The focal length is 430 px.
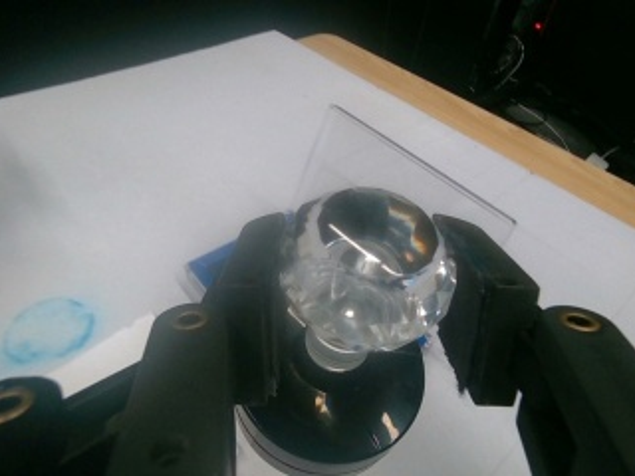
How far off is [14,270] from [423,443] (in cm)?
27.5

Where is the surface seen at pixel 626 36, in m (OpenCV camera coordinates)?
(1.062, -0.693, 1.458)

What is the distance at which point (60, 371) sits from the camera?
0.24 meters

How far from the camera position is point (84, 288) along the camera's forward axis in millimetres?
279

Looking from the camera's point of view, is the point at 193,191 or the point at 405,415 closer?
the point at 405,415

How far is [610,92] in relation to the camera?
156.1 centimetres

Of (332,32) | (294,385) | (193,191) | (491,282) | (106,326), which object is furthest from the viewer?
(332,32)

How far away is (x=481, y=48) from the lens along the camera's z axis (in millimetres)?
1460

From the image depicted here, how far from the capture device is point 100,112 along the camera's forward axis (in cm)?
42.3

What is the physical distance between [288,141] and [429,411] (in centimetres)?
27.0

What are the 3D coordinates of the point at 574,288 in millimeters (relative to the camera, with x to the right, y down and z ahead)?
(182, 36, 302)

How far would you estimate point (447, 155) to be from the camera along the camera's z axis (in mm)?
408

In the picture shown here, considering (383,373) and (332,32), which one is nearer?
(383,373)

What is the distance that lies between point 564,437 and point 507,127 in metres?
0.49

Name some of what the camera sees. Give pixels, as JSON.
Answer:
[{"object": "clear faceted knob", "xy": [370, 264]}]

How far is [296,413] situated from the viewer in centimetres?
9.4

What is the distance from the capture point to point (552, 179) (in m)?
0.42

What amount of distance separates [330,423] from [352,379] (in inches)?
0.41
